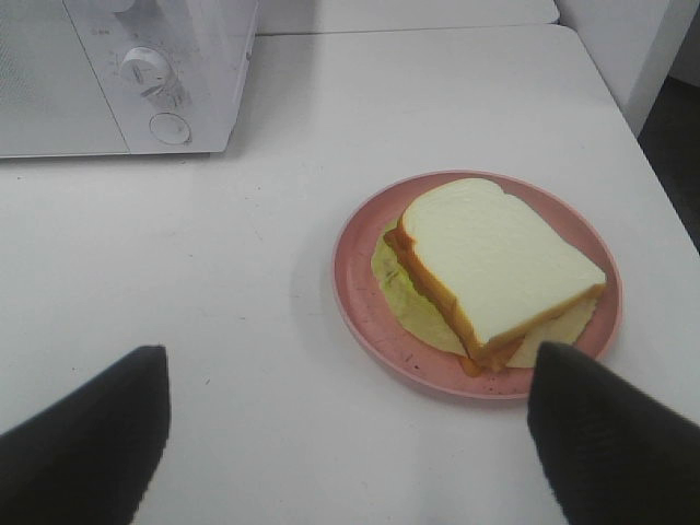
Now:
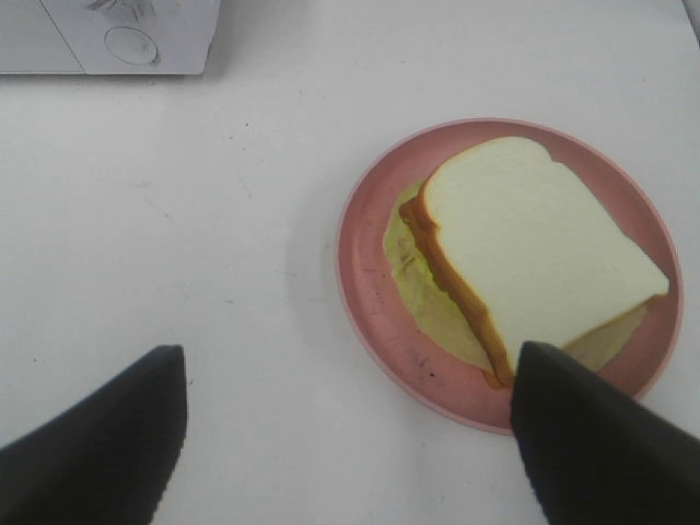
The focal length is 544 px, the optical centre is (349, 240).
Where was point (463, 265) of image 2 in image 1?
[435, 267]
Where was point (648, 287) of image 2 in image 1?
[588, 279]
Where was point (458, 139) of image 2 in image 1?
[431, 188]
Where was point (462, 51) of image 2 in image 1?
[433, 132]
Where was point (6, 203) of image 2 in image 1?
[57, 251]
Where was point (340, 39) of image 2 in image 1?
[335, 127]
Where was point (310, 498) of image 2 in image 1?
[311, 474]
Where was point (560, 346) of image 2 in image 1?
[518, 324]
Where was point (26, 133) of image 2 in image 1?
[78, 200]
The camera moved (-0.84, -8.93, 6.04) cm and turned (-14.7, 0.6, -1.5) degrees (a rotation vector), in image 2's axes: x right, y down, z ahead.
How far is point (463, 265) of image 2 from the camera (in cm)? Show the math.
Match in image 1: (435, 267)
Lens distortion: small
With the camera's turn undone = (435, 267) rotated by (14.7, -0.6, 1.5) degrees = (432, 128)
Shift in y = 128 − 265 = -137 px
Pixels from centre = 128 − 240 = -112 px
Depth = (focal length × move down − pixels from centre × move ahead) ÷ shift = (544 × (-8.93) − (-112) × 6.04) ÷ (-137) = (-4857.92 − (-676.48)) ÷ (-137) = -4181.44 ÷ (-137) = 30.5 cm
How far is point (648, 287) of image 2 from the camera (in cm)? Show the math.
Match in image 1: (588, 279)
Lens distortion: small
With the camera's turn undone = (588, 279) rotated by (14.7, -0.6, 1.5) degrees = (585, 145)
Shift in y = 145 − 287 = -142 px
Pixels from centre = 145 − 240 = -95 px
Depth = (focal length × move down − pixels from centre × move ahead) ÷ shift = (544 × (-8.93) − (-95) × 6.04) ÷ (-142) = (-4857.92 − (-573.8)) ÷ (-142) = -4284.12 ÷ (-142) = 30.2 cm
